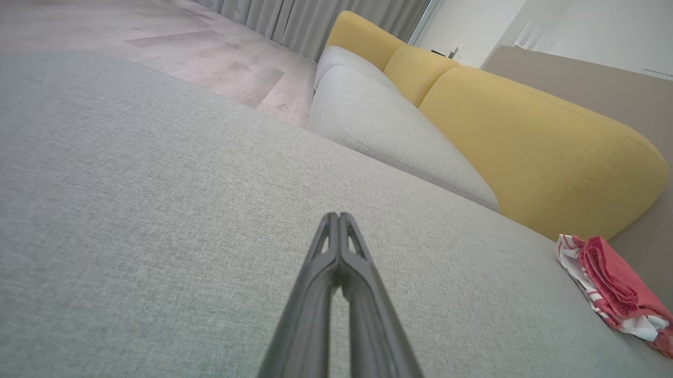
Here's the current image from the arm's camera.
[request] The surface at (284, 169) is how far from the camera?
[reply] It's 259 millimeters away.
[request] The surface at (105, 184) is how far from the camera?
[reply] It's 158 millimeters away.
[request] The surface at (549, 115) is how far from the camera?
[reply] It's 771 millimeters away.
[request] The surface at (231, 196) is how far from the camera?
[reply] It's 196 millimeters away.
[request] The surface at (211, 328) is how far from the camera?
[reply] It's 127 millimeters away.
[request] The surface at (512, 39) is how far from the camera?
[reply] It's 1567 millimeters away.
